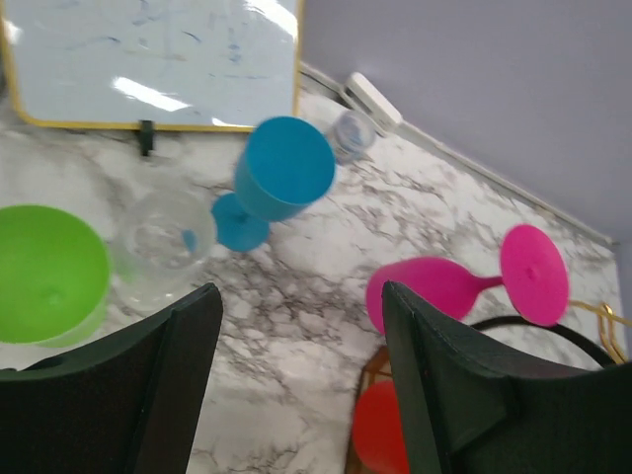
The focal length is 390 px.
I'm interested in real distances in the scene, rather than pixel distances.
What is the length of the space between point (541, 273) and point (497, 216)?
0.452 meters

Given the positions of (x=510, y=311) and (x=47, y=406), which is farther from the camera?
(x=510, y=311)

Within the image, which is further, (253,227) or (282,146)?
(253,227)

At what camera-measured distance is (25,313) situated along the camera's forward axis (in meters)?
0.241

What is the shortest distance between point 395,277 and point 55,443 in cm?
33.6

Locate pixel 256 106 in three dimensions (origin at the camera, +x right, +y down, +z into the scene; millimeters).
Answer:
(-78, -167, 473)

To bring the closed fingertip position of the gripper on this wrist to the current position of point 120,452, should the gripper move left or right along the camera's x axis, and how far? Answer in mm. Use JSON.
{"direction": "left", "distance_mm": 31}

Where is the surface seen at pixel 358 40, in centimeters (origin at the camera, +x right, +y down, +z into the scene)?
(5.5, -28.3, 54.1)

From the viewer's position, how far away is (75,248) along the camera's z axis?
25.6cm

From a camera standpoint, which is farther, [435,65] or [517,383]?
[435,65]

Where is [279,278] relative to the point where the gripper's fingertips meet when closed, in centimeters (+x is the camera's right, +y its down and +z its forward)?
(-4.1, 2.6, 32.3)

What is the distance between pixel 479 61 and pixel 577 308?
51.6cm

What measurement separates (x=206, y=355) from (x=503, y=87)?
1.973 ft

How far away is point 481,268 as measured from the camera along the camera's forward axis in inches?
25.51

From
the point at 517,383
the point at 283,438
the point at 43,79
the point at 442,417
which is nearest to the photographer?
the point at 517,383

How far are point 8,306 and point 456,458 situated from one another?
278 millimetres

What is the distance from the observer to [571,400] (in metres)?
0.045

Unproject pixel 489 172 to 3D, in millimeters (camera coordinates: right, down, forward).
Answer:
(320, -132, 726)

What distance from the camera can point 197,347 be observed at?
0.387 feet

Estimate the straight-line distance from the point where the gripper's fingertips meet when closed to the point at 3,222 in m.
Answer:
0.198

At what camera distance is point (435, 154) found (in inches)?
26.55

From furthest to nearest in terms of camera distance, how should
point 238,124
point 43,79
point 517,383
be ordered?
point 238,124 → point 43,79 → point 517,383

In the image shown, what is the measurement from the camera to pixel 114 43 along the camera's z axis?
37.9cm

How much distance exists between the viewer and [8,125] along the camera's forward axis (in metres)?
0.379

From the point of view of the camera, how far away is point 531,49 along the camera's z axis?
1.663 feet

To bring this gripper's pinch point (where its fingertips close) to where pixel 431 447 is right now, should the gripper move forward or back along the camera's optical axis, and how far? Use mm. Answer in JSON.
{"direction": "back", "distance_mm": 60}

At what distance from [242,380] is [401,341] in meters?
0.342
